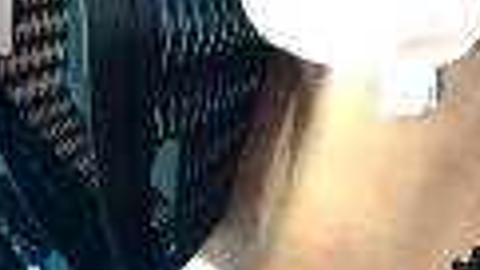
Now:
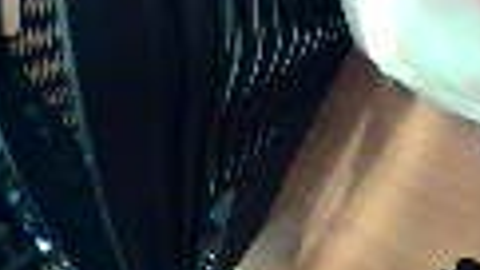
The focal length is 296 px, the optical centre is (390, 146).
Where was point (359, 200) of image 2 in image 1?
[297, 173]
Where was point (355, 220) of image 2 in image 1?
[297, 193]
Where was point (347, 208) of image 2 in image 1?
[289, 183]
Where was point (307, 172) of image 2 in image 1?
[255, 154]
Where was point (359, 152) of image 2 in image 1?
[292, 128]
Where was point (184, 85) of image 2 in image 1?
[136, 46]
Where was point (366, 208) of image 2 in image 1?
[305, 180]
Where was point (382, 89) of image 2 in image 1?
[304, 72]
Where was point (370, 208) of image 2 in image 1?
[309, 180]
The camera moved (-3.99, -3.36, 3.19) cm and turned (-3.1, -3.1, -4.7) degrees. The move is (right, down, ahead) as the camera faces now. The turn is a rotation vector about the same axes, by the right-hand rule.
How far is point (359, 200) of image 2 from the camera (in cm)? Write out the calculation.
In image 1: (297, 173)
Lens distortion: small
With the camera's turn undone = (297, 173) rotated by (3.1, 3.1, 4.7) degrees = (313, 150)
Disparity in y = 150 − 200 = -50 px
Pixels from centre = 150 − 146 = 4 px
Depth = (focal length × move down − pixels from centre × move ahead) ÷ disparity = (296 × (-3.36) − 4 × 3.19) ÷ (-50) = (-994.56 − 12.76) ÷ (-50) = -1007.32 ÷ (-50) = 20.1 cm
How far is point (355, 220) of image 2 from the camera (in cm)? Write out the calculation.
In image 1: (297, 193)
Lens distortion: small
With the camera's turn undone = (297, 193) rotated by (3.1, 3.1, 4.7) degrees = (312, 169)
Disparity in y = 169 − 220 = -51 px
Pixels from centre = 169 − 146 = 23 px
Depth = (focal length × move down − pixels from centre × move ahead) ÷ disparity = (296 × (-3.36) − 23 × 3.19) ÷ (-51) = (-994.56 − 73.37) ÷ (-51) = -1067.93 ÷ (-51) = 20.9 cm
